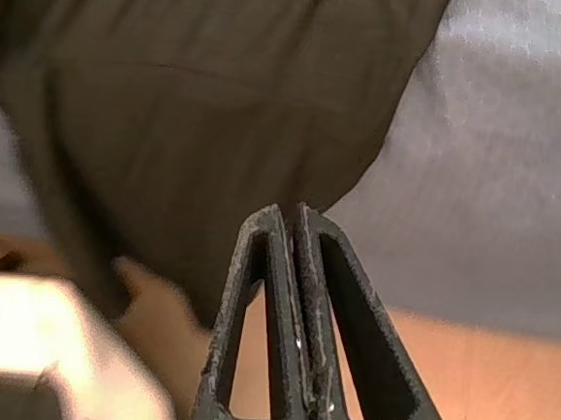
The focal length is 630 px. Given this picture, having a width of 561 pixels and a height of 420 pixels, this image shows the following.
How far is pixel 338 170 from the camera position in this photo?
30.1 centimetres

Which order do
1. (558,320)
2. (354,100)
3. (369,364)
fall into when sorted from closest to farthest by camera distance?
(369,364) < (354,100) < (558,320)

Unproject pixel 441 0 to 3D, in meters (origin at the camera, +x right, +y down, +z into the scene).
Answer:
(0.066, -0.086, 0.269)

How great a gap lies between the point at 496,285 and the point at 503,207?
0.220 ft

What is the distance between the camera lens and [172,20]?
0.279 m

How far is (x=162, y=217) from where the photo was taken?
321 millimetres

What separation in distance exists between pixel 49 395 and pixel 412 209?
1.302 feet

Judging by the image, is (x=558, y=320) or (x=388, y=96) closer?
(x=388, y=96)

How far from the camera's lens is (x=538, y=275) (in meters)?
0.345

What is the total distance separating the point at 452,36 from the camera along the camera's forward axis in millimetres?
277

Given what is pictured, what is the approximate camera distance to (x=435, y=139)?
0.295m

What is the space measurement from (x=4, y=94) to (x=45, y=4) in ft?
0.154

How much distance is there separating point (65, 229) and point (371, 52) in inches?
7.48

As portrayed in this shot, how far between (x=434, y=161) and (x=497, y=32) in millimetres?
62

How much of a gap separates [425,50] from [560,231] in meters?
0.111

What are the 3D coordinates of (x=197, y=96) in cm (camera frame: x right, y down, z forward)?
(-3.7, -5.0, 27.8)

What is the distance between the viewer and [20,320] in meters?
0.578

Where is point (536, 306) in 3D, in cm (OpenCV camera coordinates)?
(14.6, 5.6, 36.9)

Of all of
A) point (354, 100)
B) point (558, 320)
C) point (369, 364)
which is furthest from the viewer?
point (558, 320)

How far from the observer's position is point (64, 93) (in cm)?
29.0

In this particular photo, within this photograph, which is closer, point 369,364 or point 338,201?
point 369,364

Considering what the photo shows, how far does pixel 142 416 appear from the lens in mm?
555
